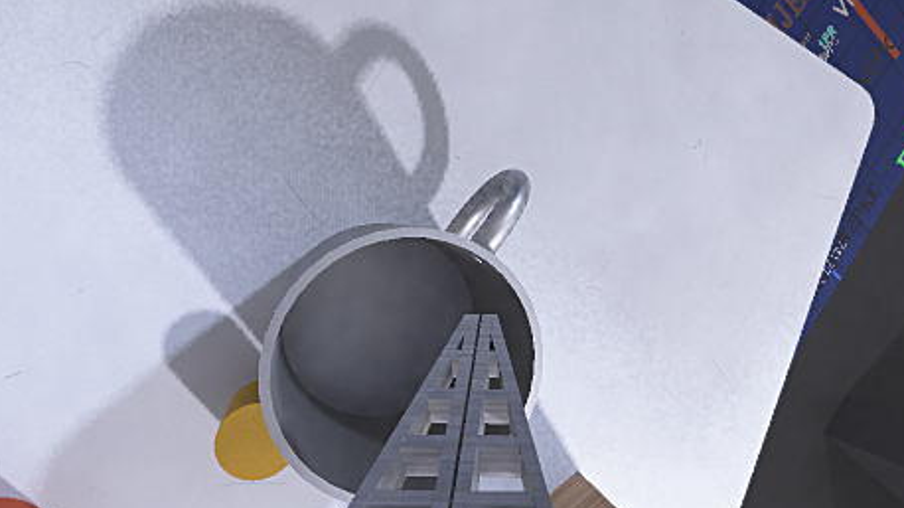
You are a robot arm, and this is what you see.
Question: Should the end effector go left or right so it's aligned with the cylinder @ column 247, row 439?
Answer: Left

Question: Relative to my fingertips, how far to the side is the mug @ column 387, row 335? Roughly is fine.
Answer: Left by 5 centimetres

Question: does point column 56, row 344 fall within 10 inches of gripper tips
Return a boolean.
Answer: True

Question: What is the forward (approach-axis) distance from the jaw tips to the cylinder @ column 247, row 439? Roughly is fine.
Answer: 2 centimetres

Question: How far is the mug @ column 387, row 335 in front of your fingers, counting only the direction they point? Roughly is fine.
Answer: 8 centimetres

